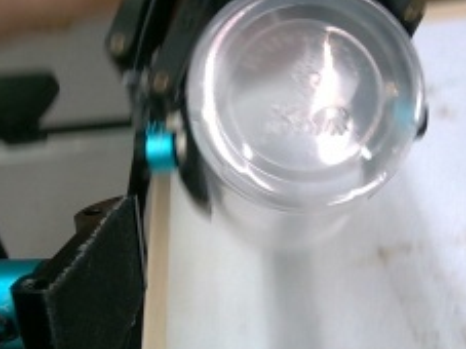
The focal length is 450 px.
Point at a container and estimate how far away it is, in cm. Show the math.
Location: (306, 101)
Edge pixels: (196, 139), (421, 76)
Span in pixels = √((421 − 196)² + (139 − 76)²) = 234 px
Actual span ≈ 5.2 cm
Distance from the camera = focal length × actual span / span in pixels = 450 × 5.2 / 234 = 10.0 cm
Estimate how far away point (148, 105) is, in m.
0.154
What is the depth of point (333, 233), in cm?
30.5
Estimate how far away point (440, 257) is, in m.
0.284
